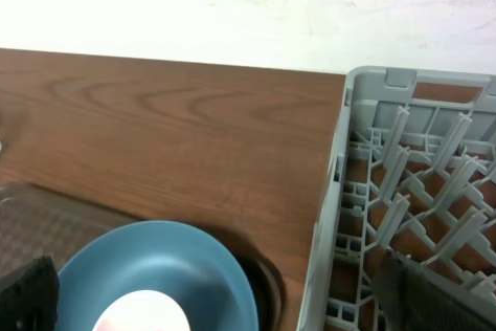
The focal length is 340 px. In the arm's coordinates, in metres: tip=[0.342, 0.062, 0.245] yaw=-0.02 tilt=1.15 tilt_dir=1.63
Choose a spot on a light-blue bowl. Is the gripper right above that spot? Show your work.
Light-blue bowl: at (158, 256)
Spot straight below the gripper: below the image
Error right in the image: about -0.095 m
Error up in the image: about 0.120 m
Image right, in the arm's axes = (cos(yaw), sin(yaw)) = (cos(-0.02), sin(-0.02)) = (1.000, -0.020)
Image up, in the arm's axes = (-sin(yaw), cos(yaw)) = (0.020, 1.000)
Move = error right * image right + error up * image up = -0.095 * (1.000, -0.020) + 0.120 * (0.020, 1.000) = (-0.093, 0.122) m
Goal = tip + move = (0.342, 0.062) + (-0.093, 0.122) = (0.249, 0.184) m
Distance to move = sqrt((-0.093)^2 + 0.122^2) = 0.153 m
Lined up (within 0.02 m)? 0.153 >= 0.02, so no
